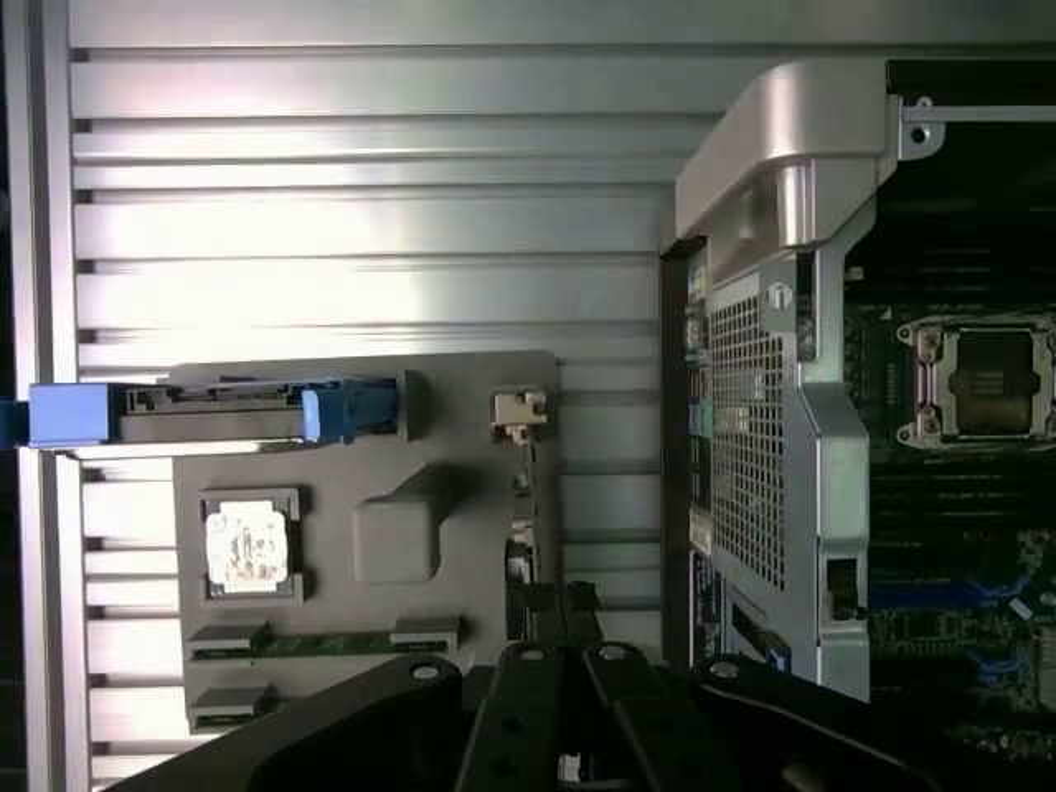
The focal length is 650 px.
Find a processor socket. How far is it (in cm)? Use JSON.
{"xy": [984, 370], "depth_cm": 35.5}
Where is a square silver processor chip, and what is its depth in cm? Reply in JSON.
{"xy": [248, 540], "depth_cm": 34.9}
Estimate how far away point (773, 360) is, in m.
0.241
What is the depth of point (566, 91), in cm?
36.9
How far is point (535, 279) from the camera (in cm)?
37.0
